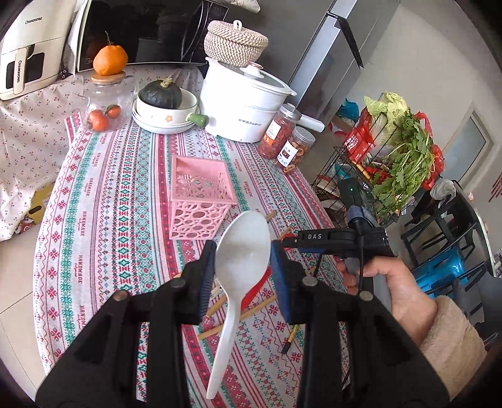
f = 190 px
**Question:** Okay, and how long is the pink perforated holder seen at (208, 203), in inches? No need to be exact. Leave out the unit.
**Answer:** 5

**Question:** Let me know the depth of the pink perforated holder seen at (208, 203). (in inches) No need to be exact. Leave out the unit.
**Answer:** 9

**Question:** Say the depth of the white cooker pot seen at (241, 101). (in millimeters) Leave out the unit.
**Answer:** 393

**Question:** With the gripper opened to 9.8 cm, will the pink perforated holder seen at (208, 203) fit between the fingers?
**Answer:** yes

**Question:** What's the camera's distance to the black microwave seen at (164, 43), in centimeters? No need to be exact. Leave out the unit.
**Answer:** 40

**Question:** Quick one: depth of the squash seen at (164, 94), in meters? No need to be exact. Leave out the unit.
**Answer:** 0.35

